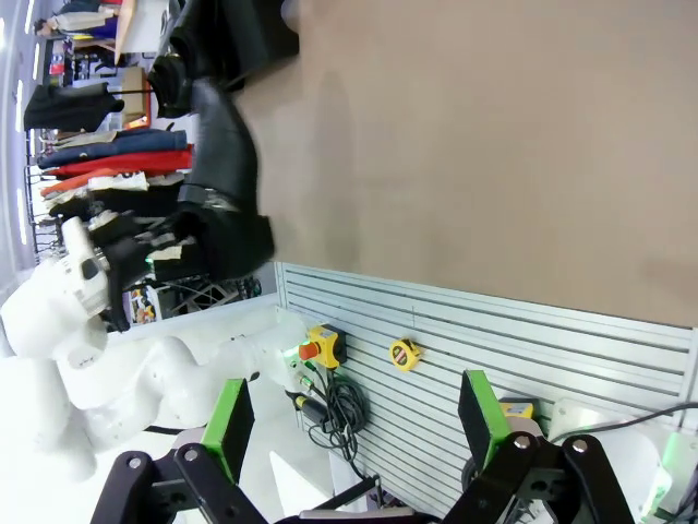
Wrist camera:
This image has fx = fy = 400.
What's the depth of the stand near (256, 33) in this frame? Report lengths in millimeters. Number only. 558
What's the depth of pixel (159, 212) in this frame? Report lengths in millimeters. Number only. 1708
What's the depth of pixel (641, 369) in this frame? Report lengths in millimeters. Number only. 400
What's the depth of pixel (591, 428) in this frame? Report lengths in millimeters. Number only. 445
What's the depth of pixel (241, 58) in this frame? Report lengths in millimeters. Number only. 611
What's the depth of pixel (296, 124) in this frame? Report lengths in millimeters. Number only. 651
